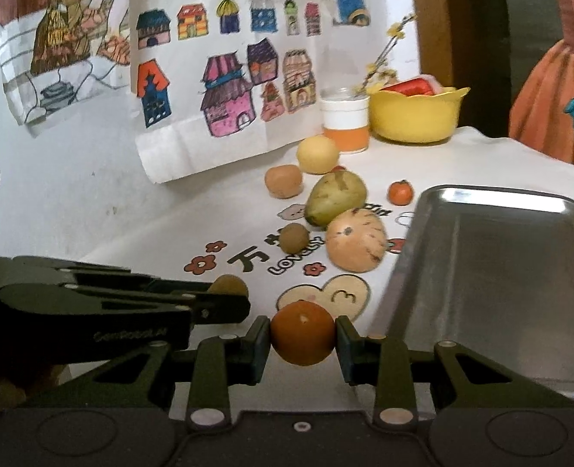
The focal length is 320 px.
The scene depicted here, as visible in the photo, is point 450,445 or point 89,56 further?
point 89,56

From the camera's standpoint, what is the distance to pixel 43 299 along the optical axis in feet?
0.328

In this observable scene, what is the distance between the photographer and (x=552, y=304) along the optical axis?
0.176 meters

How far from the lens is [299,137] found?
1.718ft

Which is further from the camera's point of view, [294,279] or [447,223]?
[447,223]

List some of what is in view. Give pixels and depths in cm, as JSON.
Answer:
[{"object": "steel tray", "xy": [514, 294], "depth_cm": 19.7}]

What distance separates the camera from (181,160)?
38.5 cm

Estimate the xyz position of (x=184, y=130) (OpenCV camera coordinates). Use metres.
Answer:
(-0.132, -0.132, 0.384)

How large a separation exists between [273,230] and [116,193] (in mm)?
199

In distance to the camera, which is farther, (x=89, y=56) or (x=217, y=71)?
(x=217, y=71)

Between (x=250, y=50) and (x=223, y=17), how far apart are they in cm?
6.3

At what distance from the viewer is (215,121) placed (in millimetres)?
407

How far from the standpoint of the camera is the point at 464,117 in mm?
673

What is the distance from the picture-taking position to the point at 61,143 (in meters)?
0.286

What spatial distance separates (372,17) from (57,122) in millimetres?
620

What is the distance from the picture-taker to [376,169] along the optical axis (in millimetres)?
457

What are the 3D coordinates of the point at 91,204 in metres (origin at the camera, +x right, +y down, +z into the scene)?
(-0.232, -0.037, 0.331)

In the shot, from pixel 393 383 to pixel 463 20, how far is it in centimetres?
83.2
